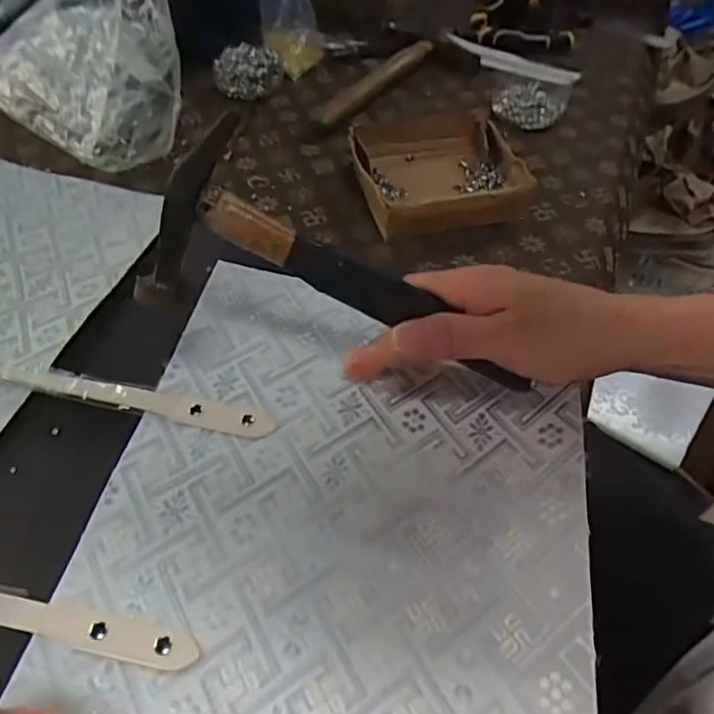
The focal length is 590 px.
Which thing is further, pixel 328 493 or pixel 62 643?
pixel 328 493

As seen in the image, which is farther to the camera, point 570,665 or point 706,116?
point 706,116

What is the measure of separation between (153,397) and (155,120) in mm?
336

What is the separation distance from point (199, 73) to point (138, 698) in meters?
0.59

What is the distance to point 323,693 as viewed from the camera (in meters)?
0.28

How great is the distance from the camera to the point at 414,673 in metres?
0.29

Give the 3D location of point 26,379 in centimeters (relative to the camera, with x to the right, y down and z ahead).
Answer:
(-21.2, 1.4, 37.8)

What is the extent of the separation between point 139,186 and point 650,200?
939mm

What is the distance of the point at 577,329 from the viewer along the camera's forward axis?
1.013 feet

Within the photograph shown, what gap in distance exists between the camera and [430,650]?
29.5 cm

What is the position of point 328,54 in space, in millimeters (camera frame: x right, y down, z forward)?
(-34, -360, 704)

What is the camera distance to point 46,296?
1.449ft

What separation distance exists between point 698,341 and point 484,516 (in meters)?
0.15

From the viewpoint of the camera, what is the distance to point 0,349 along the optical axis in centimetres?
41.1

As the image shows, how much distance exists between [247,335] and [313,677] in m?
0.22

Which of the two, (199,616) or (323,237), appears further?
(323,237)

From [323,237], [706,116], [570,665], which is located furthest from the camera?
[706,116]

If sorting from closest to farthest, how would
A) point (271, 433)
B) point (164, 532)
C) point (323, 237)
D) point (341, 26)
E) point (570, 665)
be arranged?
1. point (570, 665)
2. point (164, 532)
3. point (271, 433)
4. point (323, 237)
5. point (341, 26)

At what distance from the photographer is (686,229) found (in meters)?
1.05

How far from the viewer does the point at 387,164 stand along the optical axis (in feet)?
1.84

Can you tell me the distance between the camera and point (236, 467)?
353 millimetres

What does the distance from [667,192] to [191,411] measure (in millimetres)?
1029

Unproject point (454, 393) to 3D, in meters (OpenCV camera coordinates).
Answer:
(0.064, 0.024, 0.389)
